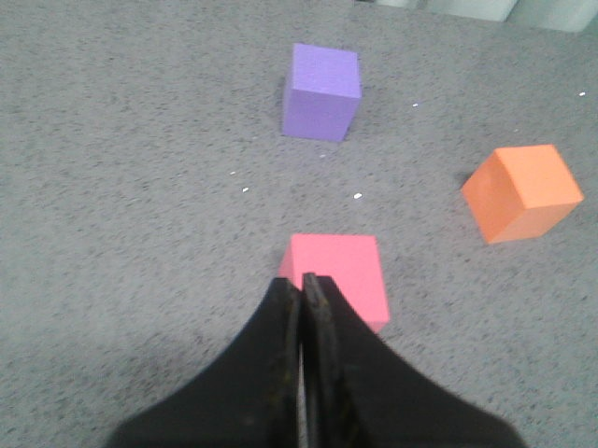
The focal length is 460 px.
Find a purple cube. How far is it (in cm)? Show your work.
Pixel: (322, 89)
Edges: (316, 138), (329, 49)
Size in pixels = √((329 − 316)² + (138 − 49)²) = 90 px
True size ≈ 8.2 cm
Depth = focal length × true size ÷ size in pixels = 460 × 8.2 ÷ 90 = 41.9 cm
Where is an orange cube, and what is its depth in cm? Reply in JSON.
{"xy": [524, 189], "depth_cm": 37.3}
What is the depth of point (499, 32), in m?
0.60
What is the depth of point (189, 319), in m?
0.33
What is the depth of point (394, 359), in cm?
7.8
